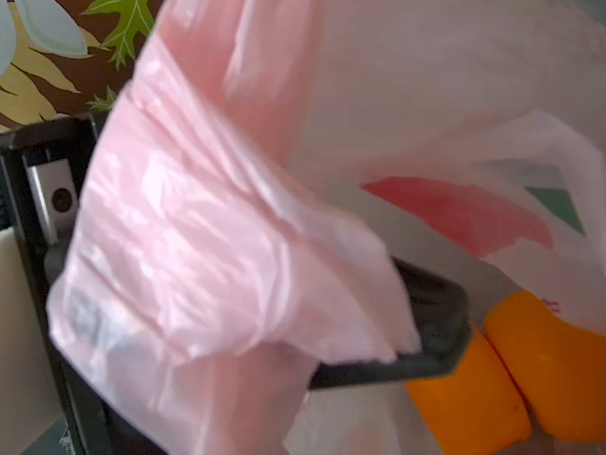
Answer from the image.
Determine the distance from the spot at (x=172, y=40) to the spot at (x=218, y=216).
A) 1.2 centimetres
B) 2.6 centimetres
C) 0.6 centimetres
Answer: B
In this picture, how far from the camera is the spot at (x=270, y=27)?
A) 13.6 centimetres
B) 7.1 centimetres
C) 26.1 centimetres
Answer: B
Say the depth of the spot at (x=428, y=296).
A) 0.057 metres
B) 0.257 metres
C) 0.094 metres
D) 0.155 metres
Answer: C
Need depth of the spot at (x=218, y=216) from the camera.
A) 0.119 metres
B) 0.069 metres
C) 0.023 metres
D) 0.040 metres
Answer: B
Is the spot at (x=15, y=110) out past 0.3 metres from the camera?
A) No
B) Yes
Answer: B
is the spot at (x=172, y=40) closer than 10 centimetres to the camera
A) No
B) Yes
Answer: B
